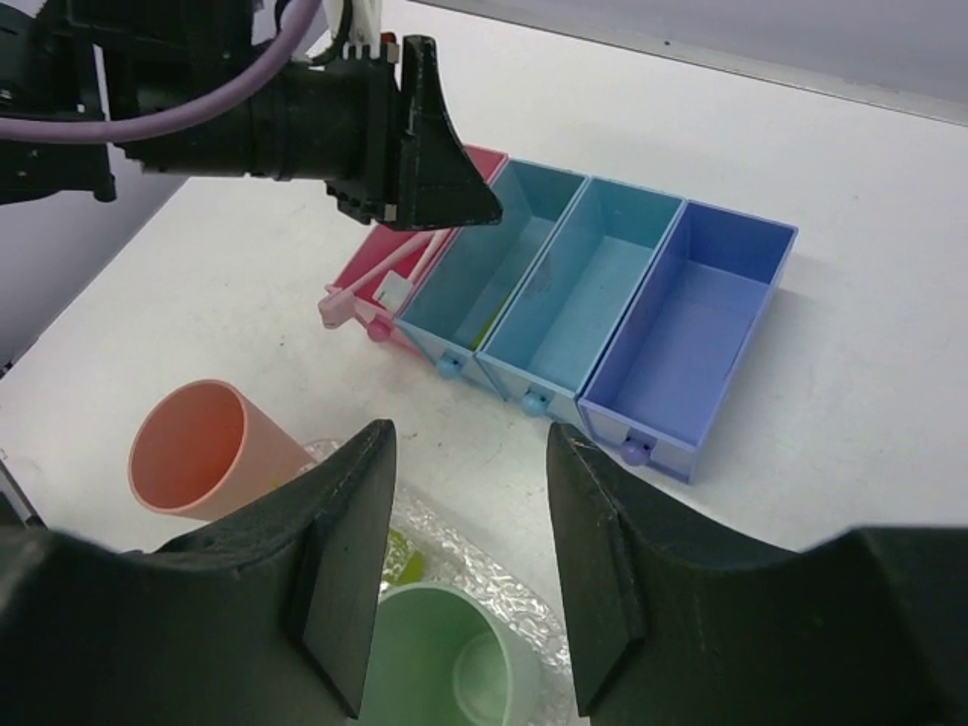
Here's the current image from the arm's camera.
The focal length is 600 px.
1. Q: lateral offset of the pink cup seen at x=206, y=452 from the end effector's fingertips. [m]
About 0.194 m left, I think.
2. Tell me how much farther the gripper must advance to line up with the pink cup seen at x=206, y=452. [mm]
Roughly 143 mm ahead of the tips.
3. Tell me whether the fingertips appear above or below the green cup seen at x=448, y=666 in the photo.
In the photo, the fingertips are above the green cup seen at x=448, y=666.
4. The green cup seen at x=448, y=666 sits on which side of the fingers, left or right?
Left, no doubt.
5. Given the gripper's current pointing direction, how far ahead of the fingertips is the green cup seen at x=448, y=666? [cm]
0.9 cm along the approach axis.
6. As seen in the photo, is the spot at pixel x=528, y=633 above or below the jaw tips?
The spot at pixel x=528, y=633 appears below the jaw tips in the photo.
